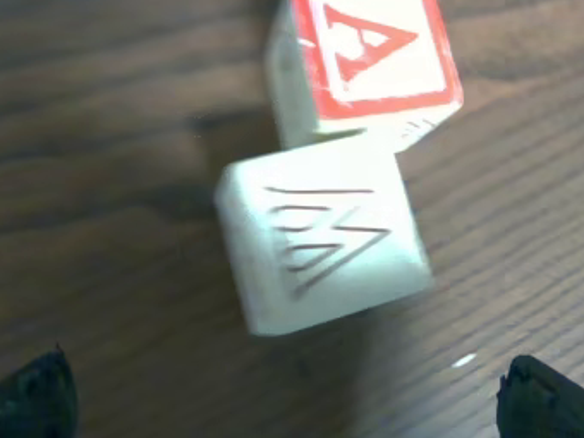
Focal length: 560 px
**Looking at this photo, what's the depth of the block seen at x=322, y=236?**
0.097 m

**Where does the block seen at x=322, y=236 sit laterally compared with the fingertips?**
right: 0.007 m

**Self-check: in my camera frame, up or down to aim at the block seen at x=322, y=236?**
up

